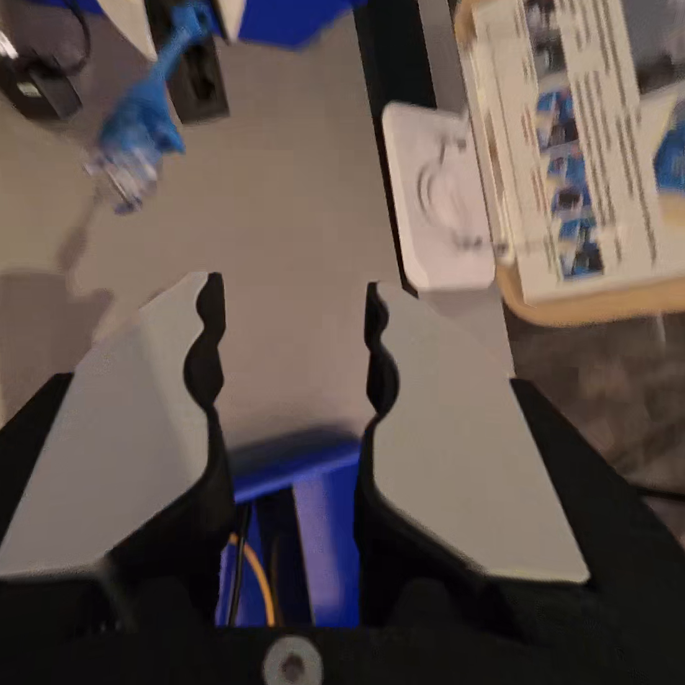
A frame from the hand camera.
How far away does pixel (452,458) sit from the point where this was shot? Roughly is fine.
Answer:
Roughly 3 inches from the viewpoint.
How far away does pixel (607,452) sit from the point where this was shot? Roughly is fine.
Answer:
Roughly 88 inches from the viewpoint.
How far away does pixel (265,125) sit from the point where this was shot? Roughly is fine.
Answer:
Roughly 19 inches from the viewpoint.
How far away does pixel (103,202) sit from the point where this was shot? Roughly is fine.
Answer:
Roughly 15 inches from the viewpoint.
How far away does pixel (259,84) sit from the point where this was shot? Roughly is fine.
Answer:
Roughly 19 inches from the viewpoint.
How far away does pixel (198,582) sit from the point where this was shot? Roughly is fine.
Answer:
Roughly 15 inches from the viewpoint.
